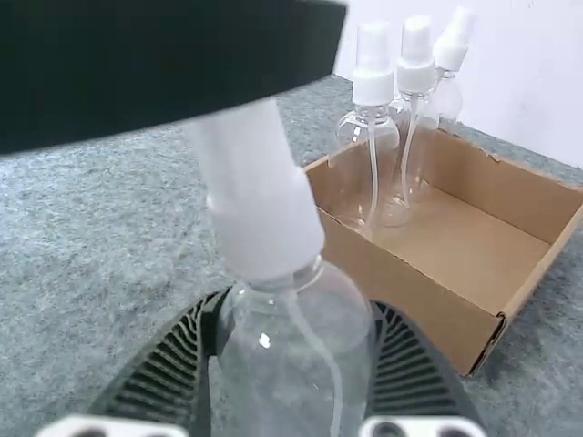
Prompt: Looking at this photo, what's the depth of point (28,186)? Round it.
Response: 32 cm or so.

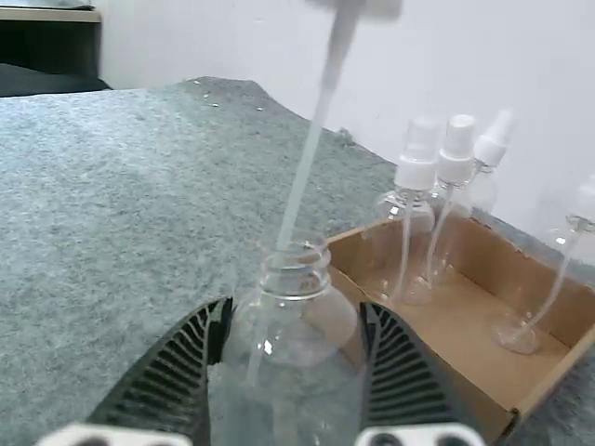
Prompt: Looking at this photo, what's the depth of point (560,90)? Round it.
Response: 39 cm or so.

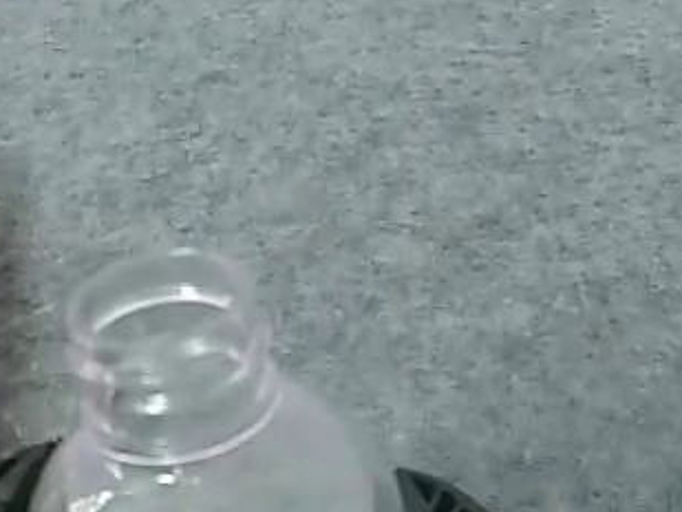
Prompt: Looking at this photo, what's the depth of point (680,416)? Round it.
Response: 26 cm or so.

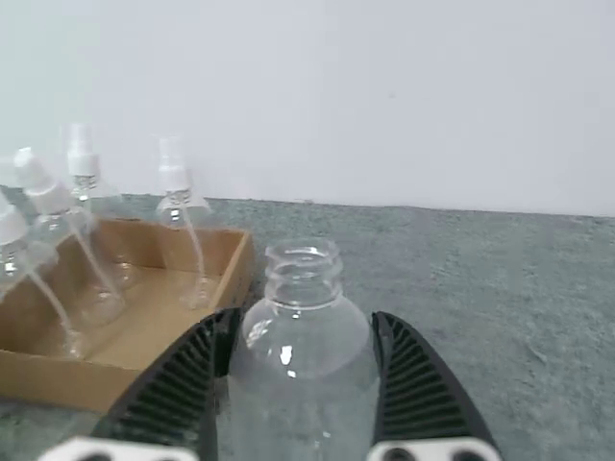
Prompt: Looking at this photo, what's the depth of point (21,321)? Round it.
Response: 32 cm or so.

